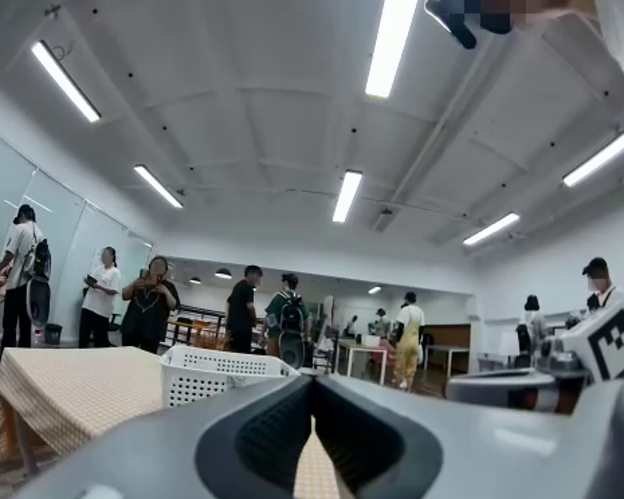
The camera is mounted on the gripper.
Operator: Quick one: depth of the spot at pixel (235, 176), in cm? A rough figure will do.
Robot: Depth: 379 cm.
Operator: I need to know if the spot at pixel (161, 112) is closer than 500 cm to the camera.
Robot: yep
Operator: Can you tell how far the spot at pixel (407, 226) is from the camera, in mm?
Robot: Looks like 4286 mm.
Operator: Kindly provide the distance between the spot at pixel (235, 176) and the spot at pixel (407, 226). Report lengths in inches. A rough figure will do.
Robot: Somewhere around 147 in.
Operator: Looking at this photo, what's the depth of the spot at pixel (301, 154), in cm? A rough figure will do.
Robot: Close to 321 cm.
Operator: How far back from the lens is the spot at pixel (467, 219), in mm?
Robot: The spot at pixel (467, 219) sits about 3201 mm away.
